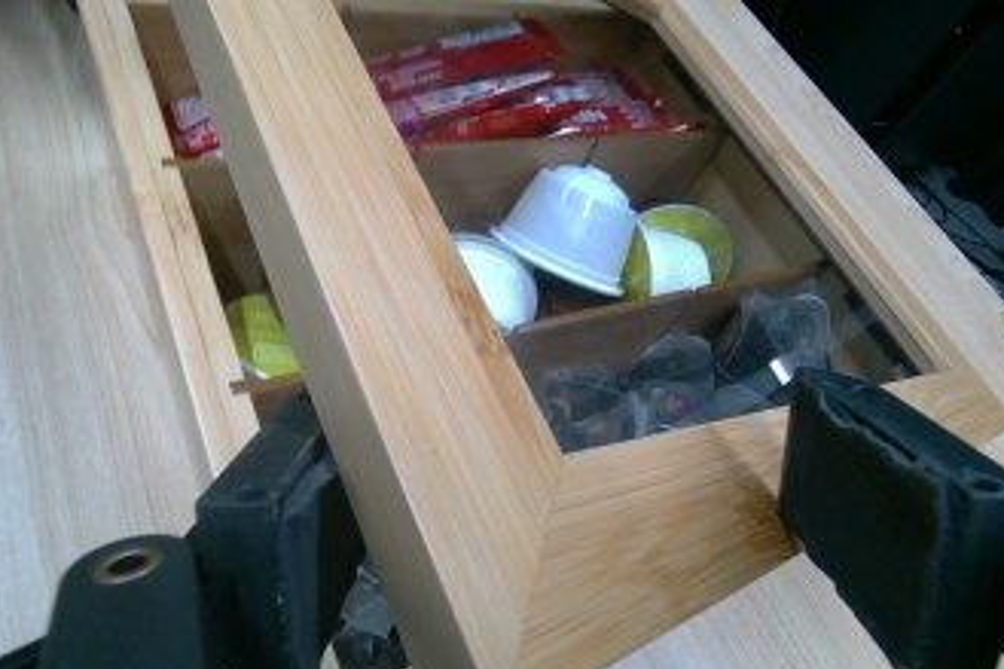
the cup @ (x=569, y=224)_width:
4.1 cm
